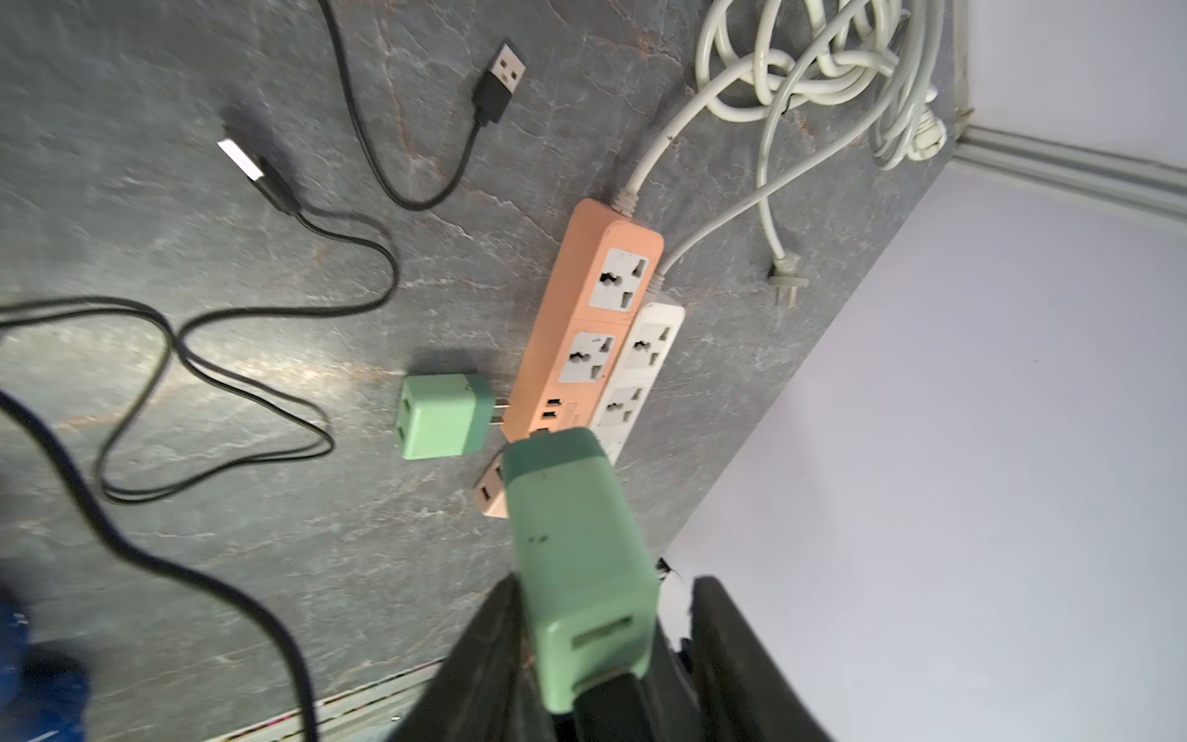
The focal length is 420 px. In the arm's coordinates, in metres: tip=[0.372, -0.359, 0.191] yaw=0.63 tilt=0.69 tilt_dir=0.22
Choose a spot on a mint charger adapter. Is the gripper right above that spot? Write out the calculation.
Mint charger adapter: pixel (577, 526)
Spot straight below the gripper: (383, 279)
Gap right in the picture ≈ -0.001 m
Gap up in the picture ≈ 0.026 m, ignoring height (the point only appears below the landing spot because of the viewpoint)
Picture right, in the arm's axes = (cos(yaw), sin(yaw)) = (cos(0.63), sin(0.63)) = (0.808, 0.589)
Picture up, in the arm's axes = (-sin(yaw), cos(yaw)) = (-0.589, 0.808)
Move = gap right * picture right + gap up * picture up = -0.001 * (0.808, 0.589) + 0.026 * (-0.589, 0.808) = (-0.016, 0.020) m
Target = tip + move = (0.372, -0.359) + (-0.016, 0.020) = (0.356, -0.339) m
Distance to move = sqrt((-0.016)^2 + 0.020^2) = 0.026 m
Lined up (within 0.02 m)? 0.026 >= 0.02, so no
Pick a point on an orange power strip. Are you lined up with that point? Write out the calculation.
Orange power strip: pixel (598, 320)
Spot straight below the gripper: (383, 279)
Gap right in the picture ≈ 0.099 m
Gap up in the picture ≈ -0.045 m
Picture right, in the arm's axes = (cos(yaw), sin(yaw)) = (cos(0.63), sin(0.63)) = (0.808, 0.589)
Picture up, in the arm's axes = (-sin(yaw), cos(yaw)) = (-0.589, 0.808)
Move = gap right * picture right + gap up * picture up = 0.099 * (0.808, 0.589) + (-0.045) * (-0.589, 0.808) = (0.106, 0.022) m
Target = tip + move = (0.372, -0.359) + (0.106, 0.022) = (0.478, -0.337) m
Distance to move = sqrt(0.106^2 + 0.022^2) = 0.108 m
Lined up (within 0.02 m)? 0.108 >= 0.02, so no
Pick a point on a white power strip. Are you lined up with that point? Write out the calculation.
White power strip: pixel (645, 360)
Spot straight below the gripper: (383, 279)
Gap right in the picture ≈ 0.140 m
Gap up in the picture ≈ -0.095 m
Picture right, in the arm's axes = (cos(yaw), sin(yaw)) = (cos(0.63), sin(0.63)) = (0.808, 0.589)
Picture up, in the arm's axes = (-sin(yaw), cos(yaw)) = (-0.589, 0.808)
Move = gap right * picture right + gap up * picture up = 0.140 * (0.808, 0.589) + (-0.095) * (-0.589, 0.808) = (0.169, 0.006) m
Target = tip + move = (0.372, -0.359) + (0.169, 0.006) = (0.541, -0.353) m
Distance to move = sqrt(0.169^2 + 0.006^2) = 0.169 m
Lined up (within 0.02 m)? 0.169 >= 0.02, so no
